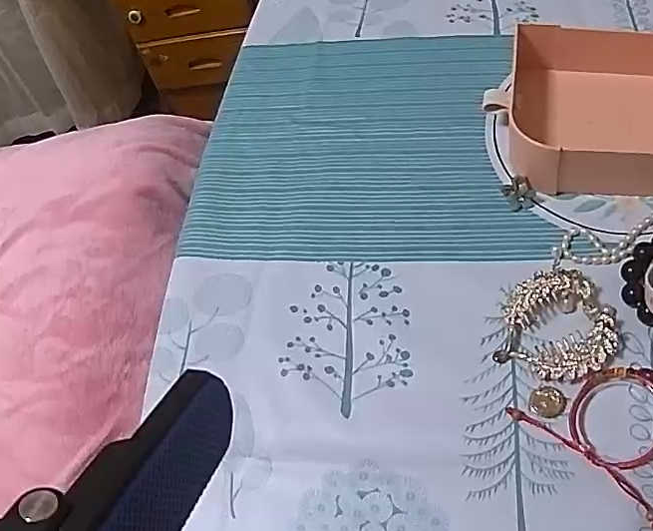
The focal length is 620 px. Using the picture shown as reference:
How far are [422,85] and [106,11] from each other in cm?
129.4

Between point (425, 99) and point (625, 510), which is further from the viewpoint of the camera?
point (425, 99)

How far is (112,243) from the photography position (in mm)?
693

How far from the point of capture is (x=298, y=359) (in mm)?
406

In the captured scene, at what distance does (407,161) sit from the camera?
0.469 metres

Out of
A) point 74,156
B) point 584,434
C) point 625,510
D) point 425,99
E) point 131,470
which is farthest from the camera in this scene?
point 74,156

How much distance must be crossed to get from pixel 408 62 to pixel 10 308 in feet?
1.796

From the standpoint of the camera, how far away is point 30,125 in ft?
5.355

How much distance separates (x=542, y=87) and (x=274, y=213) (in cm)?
24.6

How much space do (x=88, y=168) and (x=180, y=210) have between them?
0.530ft

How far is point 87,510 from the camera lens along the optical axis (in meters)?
0.081

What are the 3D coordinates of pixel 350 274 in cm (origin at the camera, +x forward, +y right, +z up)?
(42.9, 1.7, -0.6)

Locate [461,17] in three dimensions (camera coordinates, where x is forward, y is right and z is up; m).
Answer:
(0.547, 0.124, 0.241)

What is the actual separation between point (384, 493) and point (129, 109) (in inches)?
59.82

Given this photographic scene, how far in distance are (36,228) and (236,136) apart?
0.370m

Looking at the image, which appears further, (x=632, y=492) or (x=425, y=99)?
(x=425, y=99)

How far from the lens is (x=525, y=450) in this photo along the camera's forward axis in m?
0.337

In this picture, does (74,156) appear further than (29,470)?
Yes

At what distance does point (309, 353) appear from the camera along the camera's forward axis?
0.406 meters

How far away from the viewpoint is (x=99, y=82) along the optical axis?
1513 mm

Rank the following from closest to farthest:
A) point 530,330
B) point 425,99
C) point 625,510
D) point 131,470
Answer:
point 131,470, point 625,510, point 530,330, point 425,99

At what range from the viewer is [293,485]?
0.363 metres

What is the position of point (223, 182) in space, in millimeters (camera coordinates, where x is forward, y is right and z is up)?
(504, -87, 67)
